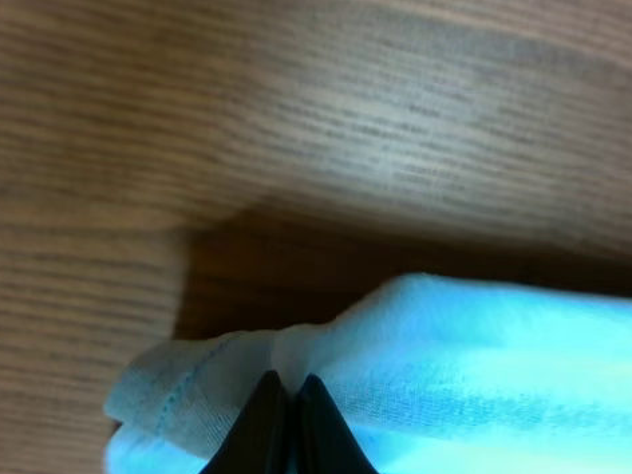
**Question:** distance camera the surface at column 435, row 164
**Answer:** 161 mm

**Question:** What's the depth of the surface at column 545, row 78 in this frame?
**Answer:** 158 mm

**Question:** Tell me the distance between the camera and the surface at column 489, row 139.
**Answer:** 161 mm

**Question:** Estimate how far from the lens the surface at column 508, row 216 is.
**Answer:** 169 mm

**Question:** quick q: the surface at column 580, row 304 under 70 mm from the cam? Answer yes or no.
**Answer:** no

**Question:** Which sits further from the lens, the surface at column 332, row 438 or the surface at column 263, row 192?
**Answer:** the surface at column 263, row 192

